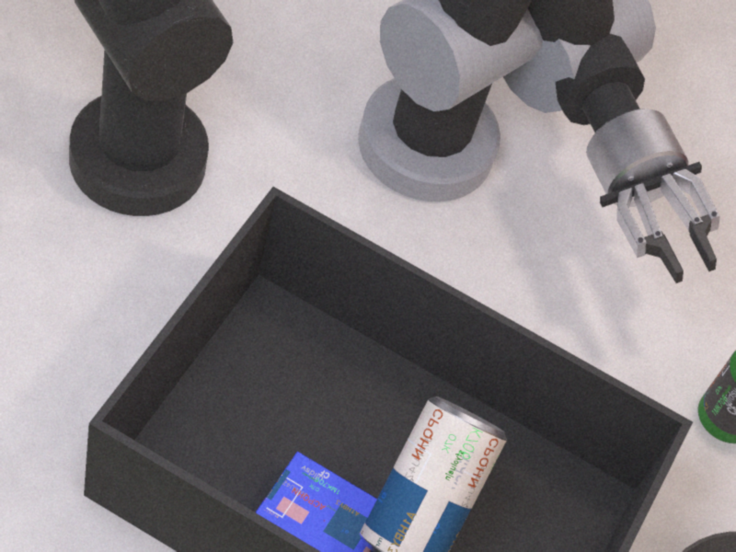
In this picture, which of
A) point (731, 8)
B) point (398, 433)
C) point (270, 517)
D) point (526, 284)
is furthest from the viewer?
point (731, 8)

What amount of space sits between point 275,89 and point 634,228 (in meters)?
0.39

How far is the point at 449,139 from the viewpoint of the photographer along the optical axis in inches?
56.79

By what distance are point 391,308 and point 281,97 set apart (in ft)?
0.92

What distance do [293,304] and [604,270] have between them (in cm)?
29.2

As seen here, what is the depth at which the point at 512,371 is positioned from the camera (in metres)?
1.31

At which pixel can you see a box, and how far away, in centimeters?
[318, 507], 125.7 centimeters

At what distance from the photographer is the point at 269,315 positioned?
137.8 centimetres

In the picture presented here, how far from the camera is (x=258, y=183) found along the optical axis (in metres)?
1.46

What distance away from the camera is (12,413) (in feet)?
4.23

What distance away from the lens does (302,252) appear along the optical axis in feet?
4.40

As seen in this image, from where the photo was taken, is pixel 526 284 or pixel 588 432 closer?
pixel 588 432

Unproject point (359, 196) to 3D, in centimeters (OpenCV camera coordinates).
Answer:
(-0.8, -7.2, 146.8)

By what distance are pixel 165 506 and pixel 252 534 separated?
0.263 ft

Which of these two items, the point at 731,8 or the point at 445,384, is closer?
the point at 445,384

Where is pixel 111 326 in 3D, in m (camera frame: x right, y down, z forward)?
(-0.213, 0.042, 1.349)

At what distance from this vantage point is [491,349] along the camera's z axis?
1.31 metres

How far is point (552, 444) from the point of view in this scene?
1.36 m
